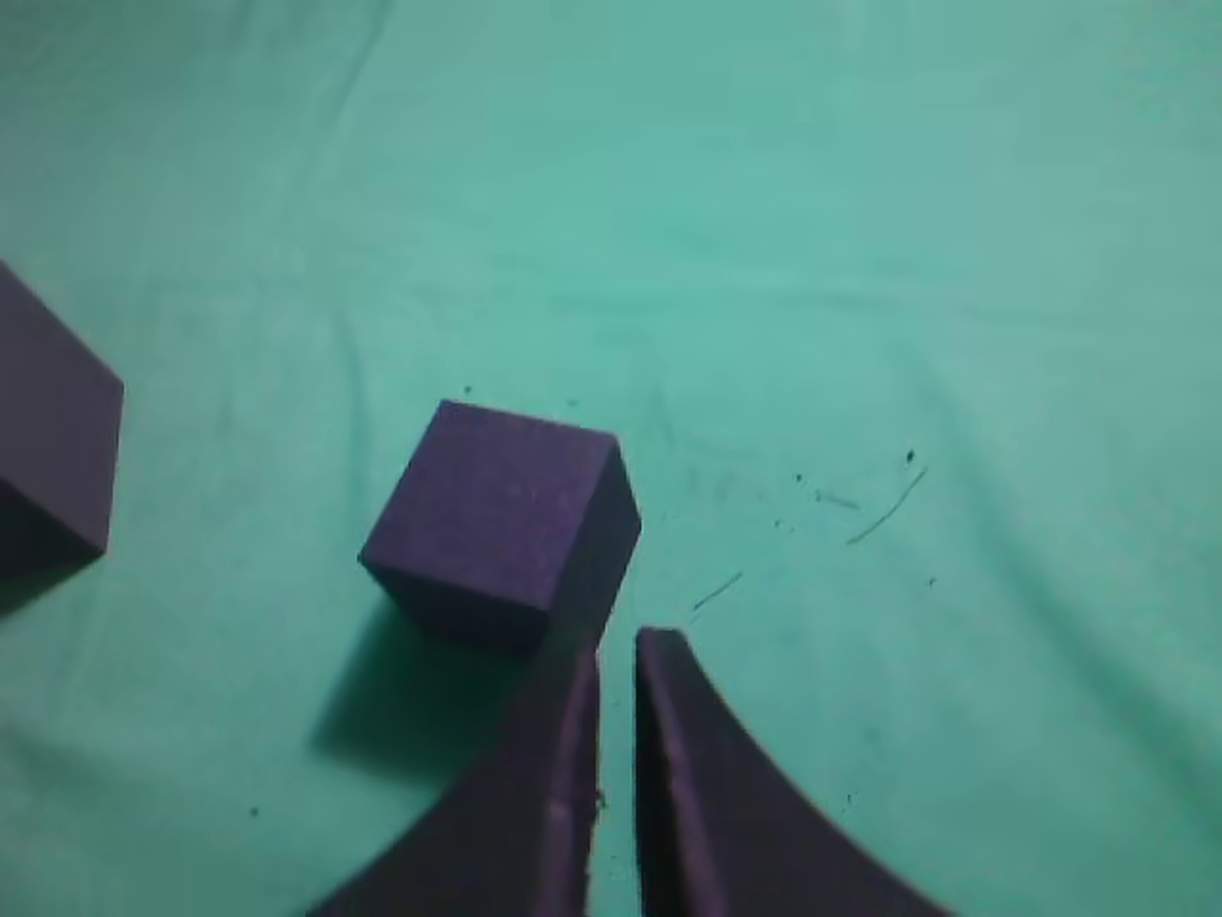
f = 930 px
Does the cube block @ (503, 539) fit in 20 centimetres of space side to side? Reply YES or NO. YES
